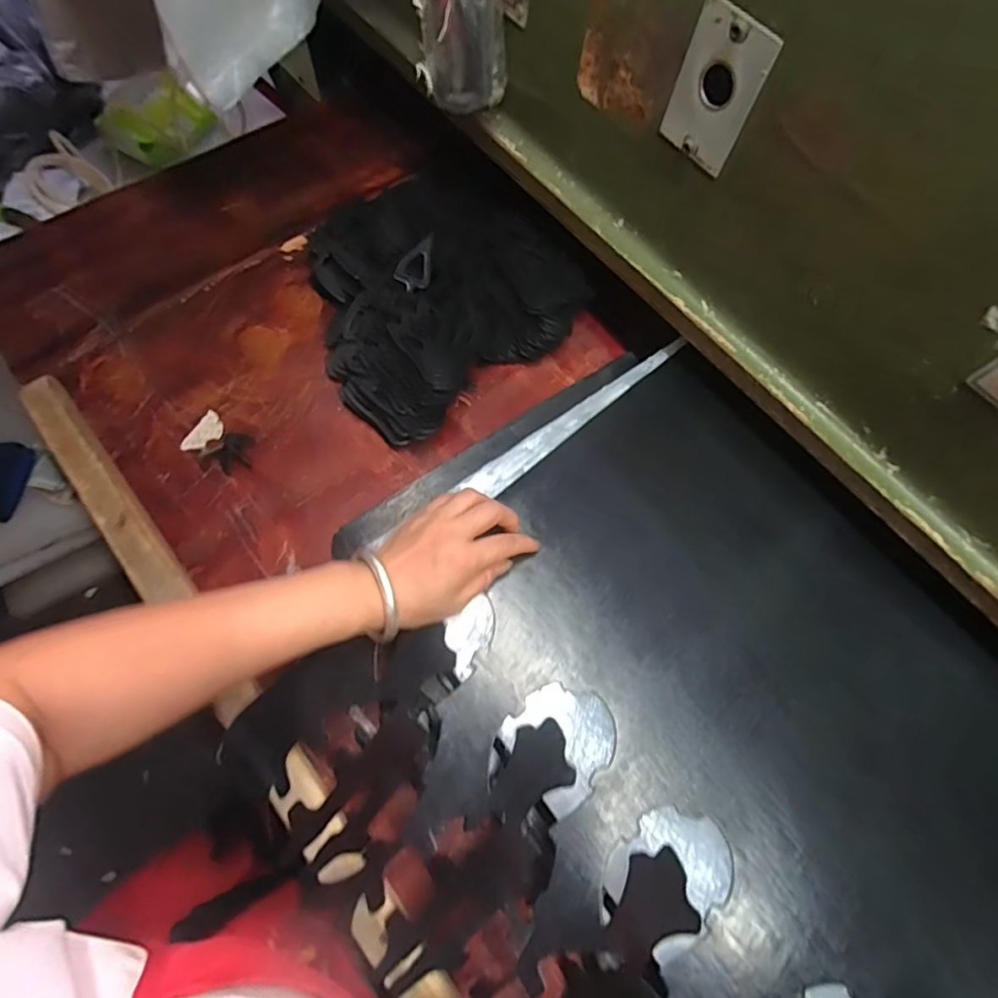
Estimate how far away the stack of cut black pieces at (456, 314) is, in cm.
57.0
